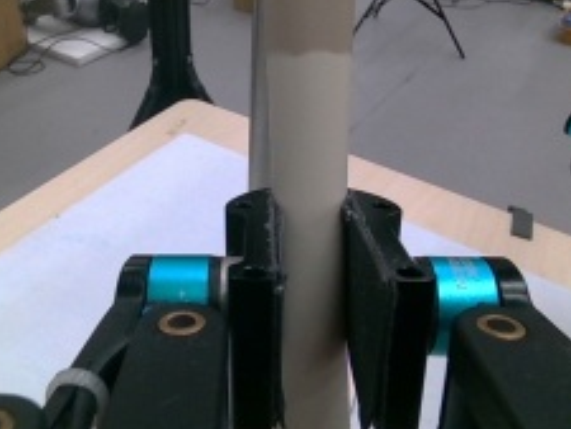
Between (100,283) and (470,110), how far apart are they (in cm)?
190.1

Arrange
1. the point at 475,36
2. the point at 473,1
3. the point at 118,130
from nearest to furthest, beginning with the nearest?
the point at 118,130 → the point at 475,36 → the point at 473,1

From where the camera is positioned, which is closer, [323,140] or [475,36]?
[323,140]

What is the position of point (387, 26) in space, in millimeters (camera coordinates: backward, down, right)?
(-2731, -924, 496)

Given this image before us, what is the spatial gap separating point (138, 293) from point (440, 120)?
6.794ft

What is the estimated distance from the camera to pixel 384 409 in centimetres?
7.9

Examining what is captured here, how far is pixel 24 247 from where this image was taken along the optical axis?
49.4 centimetres

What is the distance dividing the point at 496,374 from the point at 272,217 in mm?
42

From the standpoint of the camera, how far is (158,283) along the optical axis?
0.266ft

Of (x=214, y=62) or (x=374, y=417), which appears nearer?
(x=374, y=417)

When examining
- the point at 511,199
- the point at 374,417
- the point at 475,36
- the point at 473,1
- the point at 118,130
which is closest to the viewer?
the point at 374,417

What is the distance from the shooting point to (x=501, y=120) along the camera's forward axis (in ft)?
6.768

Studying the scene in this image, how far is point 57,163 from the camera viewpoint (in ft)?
5.467

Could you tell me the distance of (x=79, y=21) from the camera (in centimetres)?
236.8

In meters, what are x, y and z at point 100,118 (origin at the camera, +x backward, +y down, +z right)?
(-1.882, -0.336, -0.646)

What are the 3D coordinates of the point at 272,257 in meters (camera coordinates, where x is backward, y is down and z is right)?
(-0.081, 0.006, -0.002)

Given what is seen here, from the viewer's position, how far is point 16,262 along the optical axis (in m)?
0.478

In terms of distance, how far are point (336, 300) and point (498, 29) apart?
120.11 inches

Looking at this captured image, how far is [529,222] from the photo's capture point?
604 millimetres

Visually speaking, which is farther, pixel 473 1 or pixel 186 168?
pixel 473 1

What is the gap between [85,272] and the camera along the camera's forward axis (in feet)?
1.563

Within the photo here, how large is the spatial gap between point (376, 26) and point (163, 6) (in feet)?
5.259

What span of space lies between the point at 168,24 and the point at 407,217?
3.376 ft
